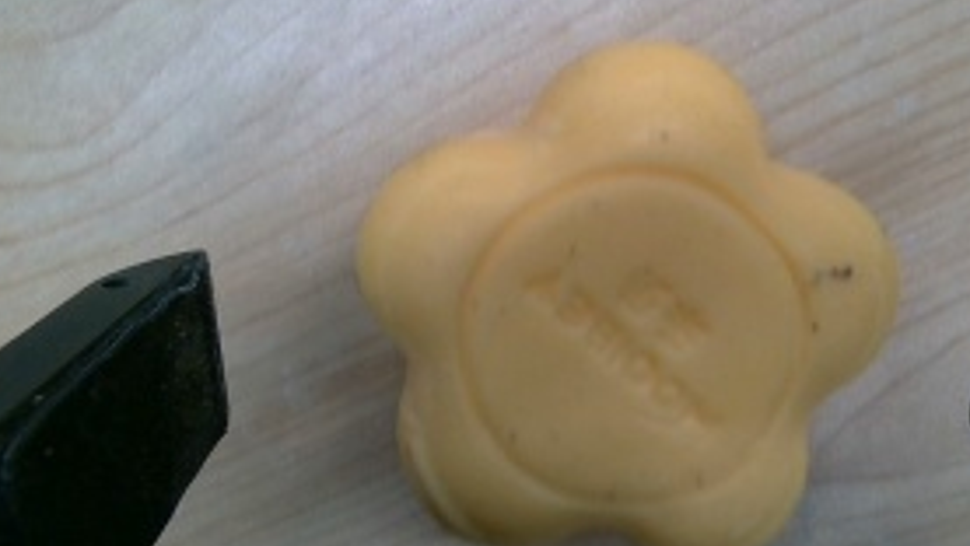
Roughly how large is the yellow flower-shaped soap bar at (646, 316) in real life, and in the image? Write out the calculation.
Real span ≈ 5.9 cm
Edges: (407, 463), (846, 195)
Apparent span = √((846 - 407)² + (463 - 195)²) = 514 px
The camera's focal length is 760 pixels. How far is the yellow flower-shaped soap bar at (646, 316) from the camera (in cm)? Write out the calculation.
Distance from the camera = focal length · real span / apparent span = 760 · 5.9 / 514 = 8.7 cm
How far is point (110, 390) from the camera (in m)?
0.068
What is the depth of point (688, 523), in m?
0.088
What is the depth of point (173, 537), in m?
0.123
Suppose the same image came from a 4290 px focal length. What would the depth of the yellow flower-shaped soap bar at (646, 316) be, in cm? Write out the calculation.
Distance from the camera = focal length · real span / apparent span = 4290 · 5.9 / 514 = 49.2 cm
